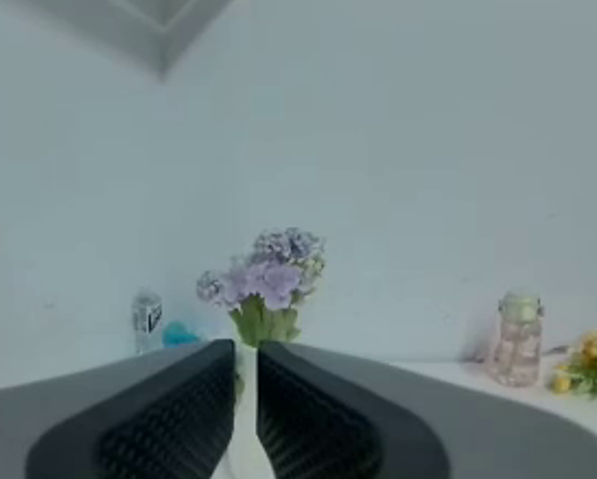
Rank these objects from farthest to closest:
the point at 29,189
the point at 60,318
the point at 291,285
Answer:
1. the point at 60,318
2. the point at 29,189
3. the point at 291,285

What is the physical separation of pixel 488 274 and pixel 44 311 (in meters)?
0.948

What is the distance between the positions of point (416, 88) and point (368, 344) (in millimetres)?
616

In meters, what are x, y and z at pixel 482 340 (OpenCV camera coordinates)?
(0.421, 0.238, 0.729)

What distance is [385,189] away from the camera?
29.98 inches

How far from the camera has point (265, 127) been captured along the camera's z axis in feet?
2.716

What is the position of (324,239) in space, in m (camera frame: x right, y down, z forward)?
(0.064, 0.001, 0.810)

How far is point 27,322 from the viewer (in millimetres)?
523

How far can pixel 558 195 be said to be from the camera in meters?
0.657

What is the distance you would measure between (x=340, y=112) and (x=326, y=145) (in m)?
0.088

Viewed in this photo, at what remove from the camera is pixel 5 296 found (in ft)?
1.578

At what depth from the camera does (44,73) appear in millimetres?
526

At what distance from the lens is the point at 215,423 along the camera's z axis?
100 millimetres

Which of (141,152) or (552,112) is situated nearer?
(552,112)

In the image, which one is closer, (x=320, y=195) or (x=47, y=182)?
(x=47, y=182)

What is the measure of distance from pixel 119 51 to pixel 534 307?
1135 millimetres

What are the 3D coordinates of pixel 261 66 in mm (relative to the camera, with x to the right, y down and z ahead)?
(-94, -468, 817)

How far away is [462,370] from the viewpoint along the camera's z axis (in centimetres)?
68.9

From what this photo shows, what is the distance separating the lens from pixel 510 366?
1.926 feet

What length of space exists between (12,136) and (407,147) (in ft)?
2.782

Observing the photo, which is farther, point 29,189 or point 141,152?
point 141,152

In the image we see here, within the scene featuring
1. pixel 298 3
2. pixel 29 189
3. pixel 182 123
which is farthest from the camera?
pixel 182 123

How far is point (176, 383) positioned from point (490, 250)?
0.782 m
